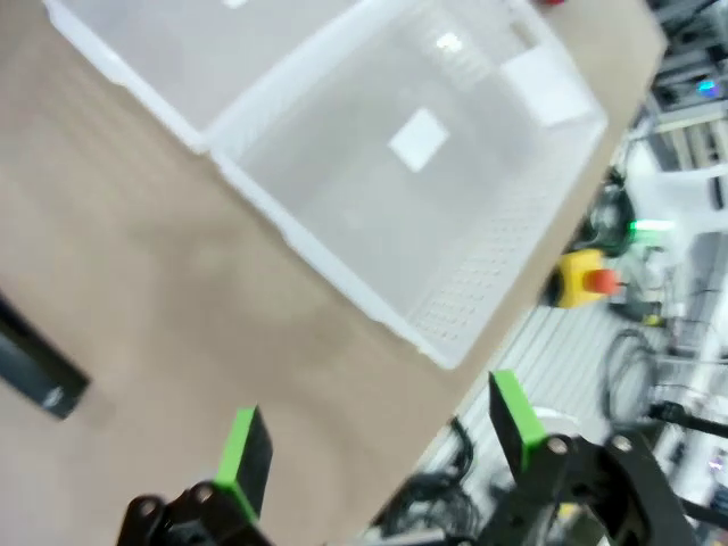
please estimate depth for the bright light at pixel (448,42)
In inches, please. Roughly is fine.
14 inches

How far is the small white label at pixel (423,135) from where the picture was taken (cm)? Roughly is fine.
34 centimetres

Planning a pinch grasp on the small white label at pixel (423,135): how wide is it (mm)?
36 millimetres

